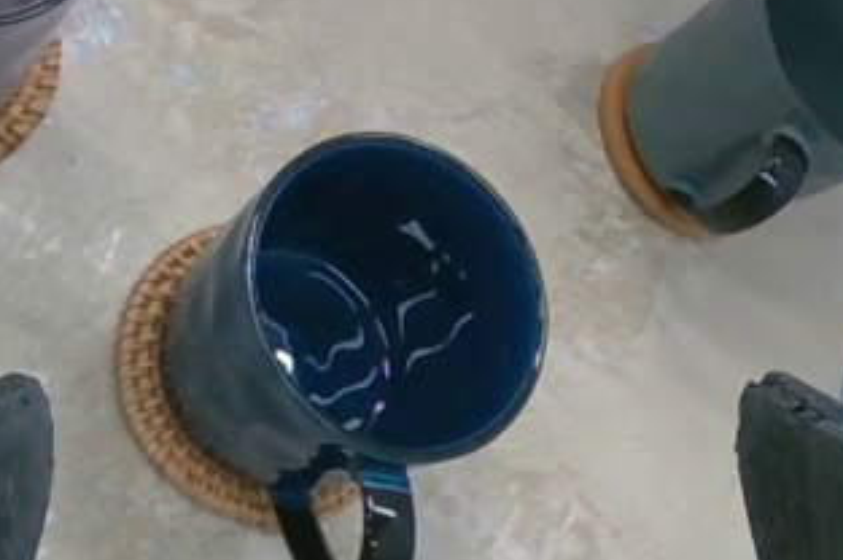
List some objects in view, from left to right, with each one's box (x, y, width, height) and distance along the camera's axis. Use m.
1. woven coaster: [113, 226, 245, 307], 0.350 m
2. brown wooden coaster: [598, 43, 116, 197], 0.484 m

